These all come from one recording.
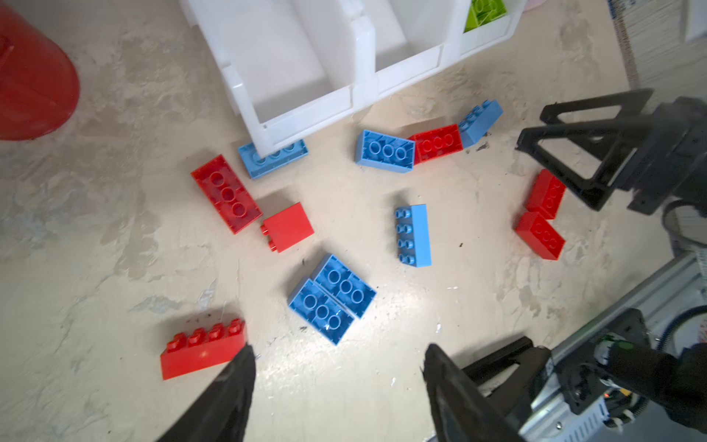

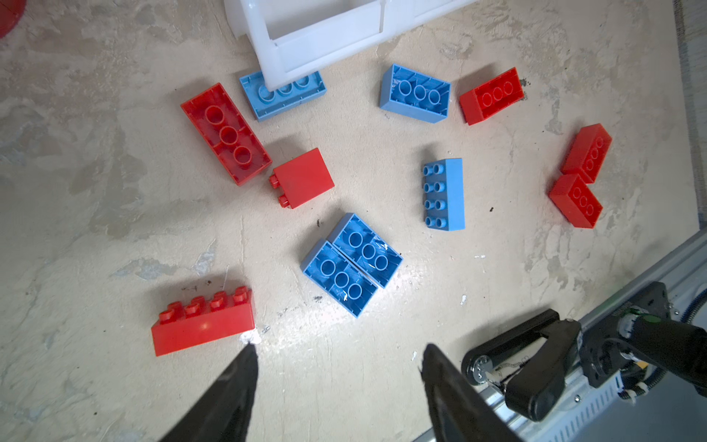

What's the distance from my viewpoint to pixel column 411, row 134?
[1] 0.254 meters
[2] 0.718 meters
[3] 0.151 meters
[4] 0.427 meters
1
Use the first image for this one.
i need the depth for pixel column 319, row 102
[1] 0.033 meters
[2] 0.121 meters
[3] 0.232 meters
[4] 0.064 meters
3
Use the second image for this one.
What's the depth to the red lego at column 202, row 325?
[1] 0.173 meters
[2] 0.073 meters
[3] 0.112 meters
1
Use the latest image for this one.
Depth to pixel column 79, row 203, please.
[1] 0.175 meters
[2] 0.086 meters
1
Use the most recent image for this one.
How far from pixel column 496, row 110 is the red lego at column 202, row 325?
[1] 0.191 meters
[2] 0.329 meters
2
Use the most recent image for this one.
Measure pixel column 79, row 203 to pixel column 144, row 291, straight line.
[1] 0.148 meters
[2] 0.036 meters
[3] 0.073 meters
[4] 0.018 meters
3
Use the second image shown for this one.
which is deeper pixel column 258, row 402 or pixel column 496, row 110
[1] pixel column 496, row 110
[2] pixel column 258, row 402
1
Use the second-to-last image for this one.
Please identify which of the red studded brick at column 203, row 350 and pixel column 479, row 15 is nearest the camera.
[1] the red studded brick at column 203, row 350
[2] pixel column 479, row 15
1
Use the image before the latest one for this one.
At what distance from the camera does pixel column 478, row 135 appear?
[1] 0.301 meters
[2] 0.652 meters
1
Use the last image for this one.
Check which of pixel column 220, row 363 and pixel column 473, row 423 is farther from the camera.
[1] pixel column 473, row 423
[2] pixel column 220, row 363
2
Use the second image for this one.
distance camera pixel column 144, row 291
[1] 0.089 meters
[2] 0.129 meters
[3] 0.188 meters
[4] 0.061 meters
3
